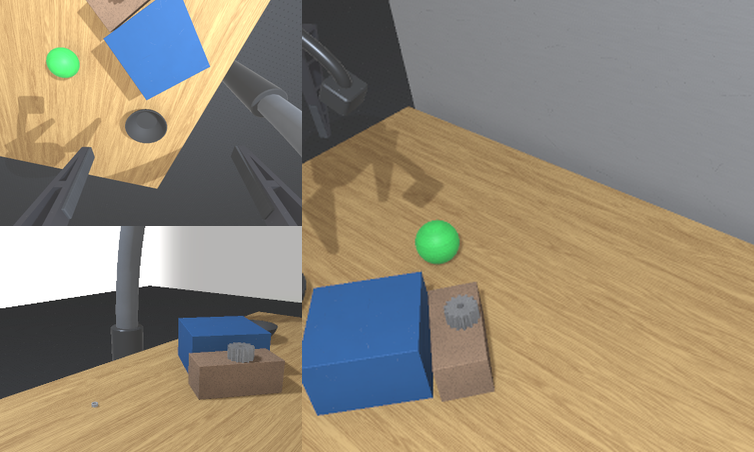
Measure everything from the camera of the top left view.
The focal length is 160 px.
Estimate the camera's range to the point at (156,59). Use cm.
29.8 centimeters.

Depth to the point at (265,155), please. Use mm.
1504 millimeters.

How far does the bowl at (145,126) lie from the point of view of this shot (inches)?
19.3 inches.

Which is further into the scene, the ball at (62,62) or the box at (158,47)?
The ball.

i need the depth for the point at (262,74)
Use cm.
107.8 centimeters.

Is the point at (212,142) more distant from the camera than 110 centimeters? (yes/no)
Yes.

